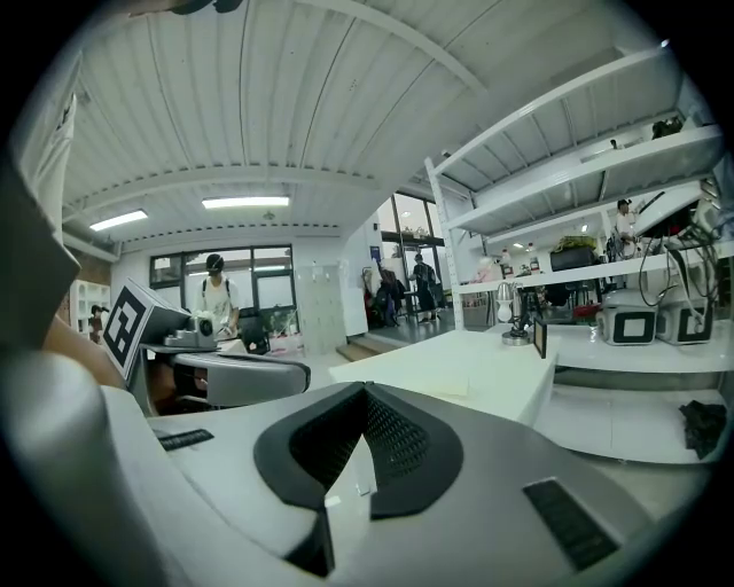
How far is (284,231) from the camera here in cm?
352.3

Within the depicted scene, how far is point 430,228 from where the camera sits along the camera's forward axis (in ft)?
18.590

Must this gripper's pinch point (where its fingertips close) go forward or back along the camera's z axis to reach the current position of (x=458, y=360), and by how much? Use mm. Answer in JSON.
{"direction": "forward", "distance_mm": 461}

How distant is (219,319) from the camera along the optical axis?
137.9cm

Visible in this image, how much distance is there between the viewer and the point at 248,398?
96mm

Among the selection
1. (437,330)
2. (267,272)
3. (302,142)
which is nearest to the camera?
(302,142)

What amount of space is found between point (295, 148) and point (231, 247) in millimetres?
2753

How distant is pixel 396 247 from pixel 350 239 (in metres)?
1.439

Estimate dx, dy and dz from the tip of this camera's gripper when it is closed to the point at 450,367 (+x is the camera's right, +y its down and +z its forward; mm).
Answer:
(286, 200, 420)

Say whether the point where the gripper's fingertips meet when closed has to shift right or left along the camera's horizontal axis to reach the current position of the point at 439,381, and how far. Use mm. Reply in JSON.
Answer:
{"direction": "right", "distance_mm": 196}

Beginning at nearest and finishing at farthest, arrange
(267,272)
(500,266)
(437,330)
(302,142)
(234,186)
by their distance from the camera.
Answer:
(500,266), (302,142), (234,186), (437,330), (267,272)

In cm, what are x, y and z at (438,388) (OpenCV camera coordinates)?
(17.8, 23.9, 38.3)

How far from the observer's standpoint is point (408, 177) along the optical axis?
6.781 feet

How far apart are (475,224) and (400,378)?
109.6cm

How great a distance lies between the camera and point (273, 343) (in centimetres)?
320.2

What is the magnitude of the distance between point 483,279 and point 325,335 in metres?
3.040

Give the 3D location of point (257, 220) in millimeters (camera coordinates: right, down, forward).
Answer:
(-2241, -1471, 3025)

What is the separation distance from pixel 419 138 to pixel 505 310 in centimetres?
220.5

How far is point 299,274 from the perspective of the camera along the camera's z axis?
10.806 ft

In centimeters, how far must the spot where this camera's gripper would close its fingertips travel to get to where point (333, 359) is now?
309.5

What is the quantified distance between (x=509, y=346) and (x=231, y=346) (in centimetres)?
171.9

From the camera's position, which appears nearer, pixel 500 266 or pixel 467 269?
pixel 500 266

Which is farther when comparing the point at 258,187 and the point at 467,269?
the point at 467,269

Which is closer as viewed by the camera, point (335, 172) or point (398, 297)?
point (335, 172)

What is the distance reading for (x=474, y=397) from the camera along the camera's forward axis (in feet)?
1.084

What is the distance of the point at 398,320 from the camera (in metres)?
4.379

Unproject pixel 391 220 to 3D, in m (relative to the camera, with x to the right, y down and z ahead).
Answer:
(0.721, -2.163, 4.923)
